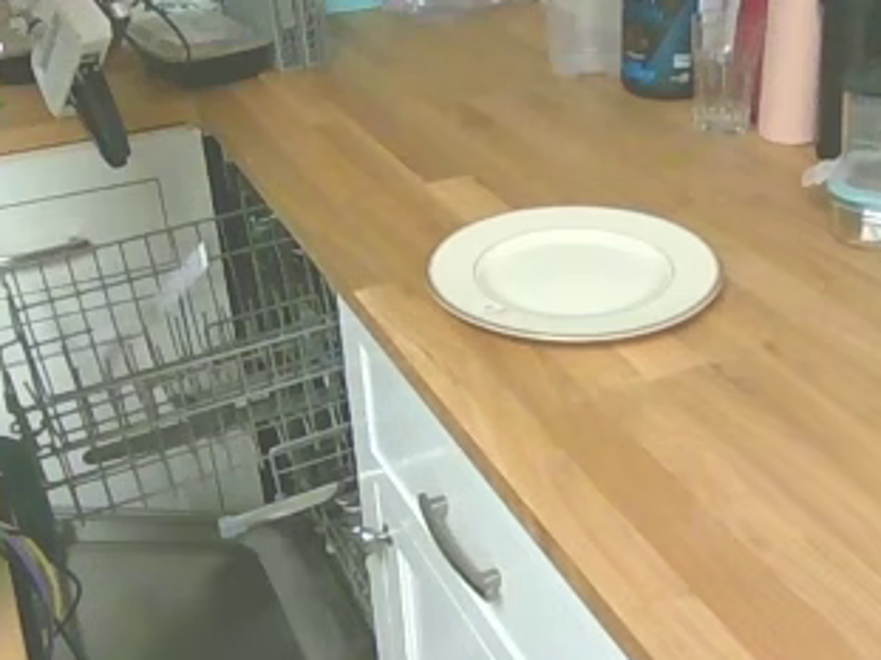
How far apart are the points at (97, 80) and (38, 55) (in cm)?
11.0
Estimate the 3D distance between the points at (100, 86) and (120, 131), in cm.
5.1
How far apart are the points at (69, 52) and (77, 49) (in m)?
0.023
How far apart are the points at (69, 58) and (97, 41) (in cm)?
4.8
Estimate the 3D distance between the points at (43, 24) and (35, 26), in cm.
1.1
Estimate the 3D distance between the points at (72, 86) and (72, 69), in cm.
5.2
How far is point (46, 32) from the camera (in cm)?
119.7
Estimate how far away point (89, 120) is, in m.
1.217
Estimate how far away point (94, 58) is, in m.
1.192
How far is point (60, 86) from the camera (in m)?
1.223
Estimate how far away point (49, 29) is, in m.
1.191
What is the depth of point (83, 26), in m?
1.128
